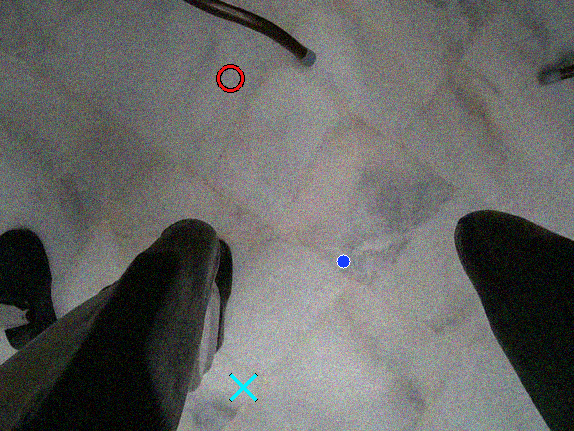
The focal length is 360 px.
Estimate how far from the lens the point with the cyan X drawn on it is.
632mm.
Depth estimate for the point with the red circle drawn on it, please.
633mm.
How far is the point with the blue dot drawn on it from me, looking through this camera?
651mm.
